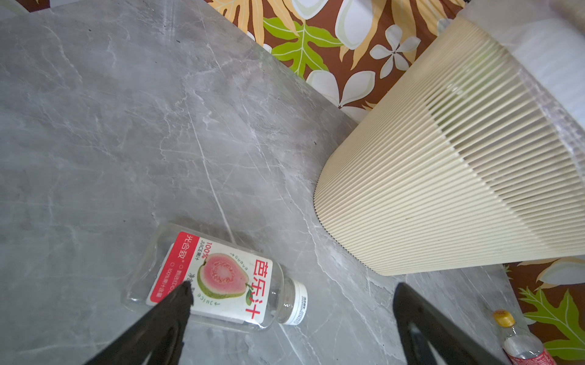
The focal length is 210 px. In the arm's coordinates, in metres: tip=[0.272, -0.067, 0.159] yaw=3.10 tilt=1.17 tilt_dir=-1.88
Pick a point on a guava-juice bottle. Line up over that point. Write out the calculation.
Guava-juice bottle: pixel (244, 294)
Spot straight below the gripper: (224, 313)
Error right in the image ≈ 0.015 m
Error up in the image ≈ 0.014 m
Image right, in the arm's axes = (cos(yaw), sin(yaw)) = (cos(3.10), sin(3.10)) = (-0.999, 0.042)
Image up, in the arm's axes = (-sin(yaw), cos(yaw)) = (-0.042, -0.999)
Move = error right × image right + error up × image up = 0.015 × (-0.999, 0.042) + 0.014 × (-0.042, -0.999) = (-0.016, -0.013) m
Goal = tip + move = (0.272, -0.067) + (-0.016, -0.013) = (0.256, -0.080) m
Length of the move = √((-0.016)² + (-0.013)²) = 0.021 m
Lined up already (within 0.02 m)? 0.021 ≥ 0.02, so no
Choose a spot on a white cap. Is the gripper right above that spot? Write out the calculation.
White cap: pixel (299, 306)
Spot straight below the gripper: (224, 313)
Error right in the image ≈ 0.075 m
Error up in the image ≈ 0.008 m
Image right, in the arm's axes = (cos(yaw), sin(yaw)) = (cos(3.10), sin(3.10)) = (-0.999, 0.042)
Image up, in the arm's axes = (-sin(yaw), cos(yaw)) = (-0.042, -0.999)
Move = error right × image right + error up × image up = 0.075 × (-0.999, 0.042) + 0.008 × (-0.042, -0.999) = (-0.075, -0.005) m
Goal = tip + move = (0.272, -0.067) + (-0.075, -0.005) = (0.197, -0.072) m
Length of the move = √((-0.075)² + (-0.005)²) = 0.075 m
Lined up (within 0.02 m)? 0.075 ≥ 0.02, so no
